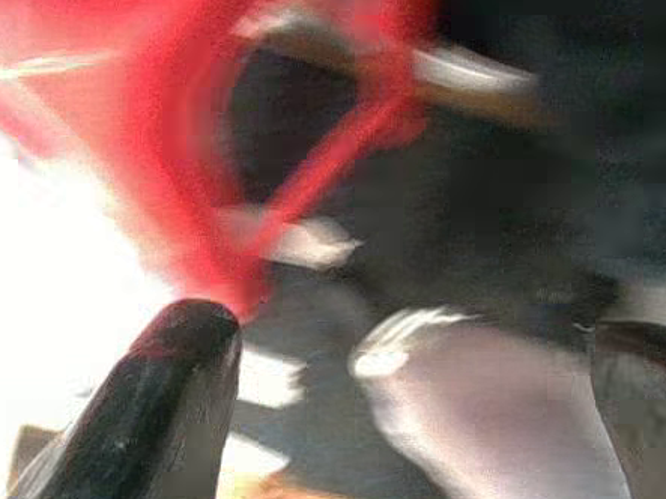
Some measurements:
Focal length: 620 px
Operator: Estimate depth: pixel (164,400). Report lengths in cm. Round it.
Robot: 6 centimeters
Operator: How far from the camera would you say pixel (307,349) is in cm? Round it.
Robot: 70 centimeters
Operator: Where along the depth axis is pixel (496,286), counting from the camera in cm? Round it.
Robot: 80 centimeters
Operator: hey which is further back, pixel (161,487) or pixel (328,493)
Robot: Pixel (328,493)
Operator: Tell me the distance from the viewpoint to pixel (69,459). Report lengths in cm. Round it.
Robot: 6 centimeters
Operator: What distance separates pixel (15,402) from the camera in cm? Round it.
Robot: 67 centimeters
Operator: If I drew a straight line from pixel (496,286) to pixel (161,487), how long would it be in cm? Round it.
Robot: 77 centimeters
